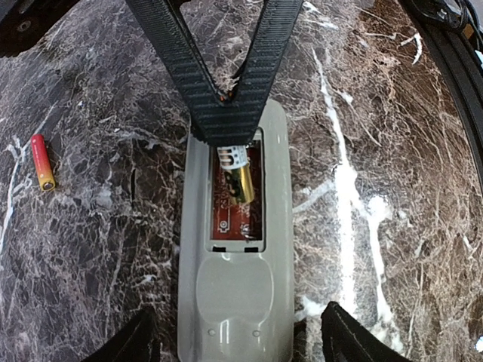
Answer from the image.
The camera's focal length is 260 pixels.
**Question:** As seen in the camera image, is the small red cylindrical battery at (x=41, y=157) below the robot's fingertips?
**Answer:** No.

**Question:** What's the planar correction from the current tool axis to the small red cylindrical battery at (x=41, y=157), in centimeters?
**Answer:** 12.7cm to the left and 4.7cm up.

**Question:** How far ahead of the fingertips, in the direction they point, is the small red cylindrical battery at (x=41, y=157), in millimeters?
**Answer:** 64mm.

